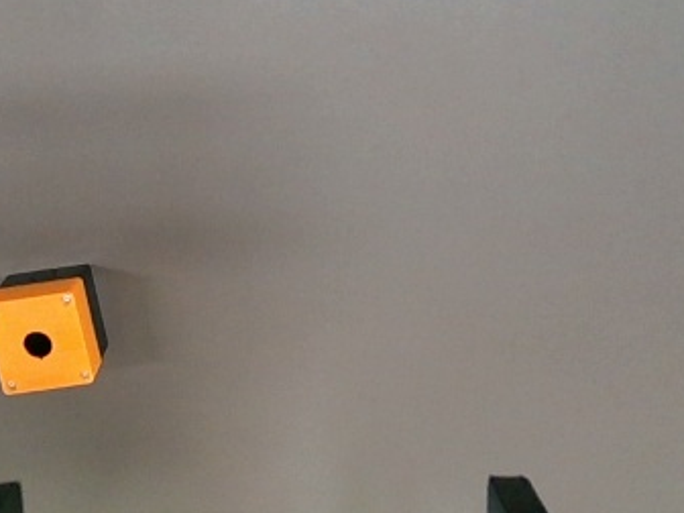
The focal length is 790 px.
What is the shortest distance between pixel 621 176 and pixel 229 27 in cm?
34.3

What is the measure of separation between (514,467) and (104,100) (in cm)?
49.1

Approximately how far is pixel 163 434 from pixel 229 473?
0.231 ft

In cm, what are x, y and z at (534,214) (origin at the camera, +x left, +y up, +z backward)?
(-16.0, 3.6, -66.6)

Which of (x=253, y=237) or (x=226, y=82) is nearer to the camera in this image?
(x=226, y=82)

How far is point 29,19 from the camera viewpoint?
57.4 cm

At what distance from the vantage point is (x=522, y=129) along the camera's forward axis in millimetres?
639

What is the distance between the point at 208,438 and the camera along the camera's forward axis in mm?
712

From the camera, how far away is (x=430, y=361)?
2.312ft

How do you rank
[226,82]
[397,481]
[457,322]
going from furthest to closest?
1. [397,481]
2. [457,322]
3. [226,82]

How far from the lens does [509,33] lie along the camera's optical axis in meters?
0.611

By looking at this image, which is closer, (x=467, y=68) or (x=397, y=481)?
(x=467, y=68)

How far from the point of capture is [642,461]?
76.2 cm

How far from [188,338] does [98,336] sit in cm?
7.6

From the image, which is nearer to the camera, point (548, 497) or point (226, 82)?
point (226, 82)

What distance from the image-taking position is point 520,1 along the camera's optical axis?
1.978 feet

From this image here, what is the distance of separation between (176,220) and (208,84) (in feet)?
0.377

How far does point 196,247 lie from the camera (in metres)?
0.649

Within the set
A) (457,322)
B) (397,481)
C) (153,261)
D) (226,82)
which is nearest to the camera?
(226,82)

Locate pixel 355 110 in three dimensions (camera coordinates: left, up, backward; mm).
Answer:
(-10, 116, -621)

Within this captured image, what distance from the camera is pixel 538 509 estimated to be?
0.137 metres

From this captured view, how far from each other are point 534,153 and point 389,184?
0.396 feet

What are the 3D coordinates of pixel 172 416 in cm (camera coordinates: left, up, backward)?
(15.1, -14.1, -70.1)
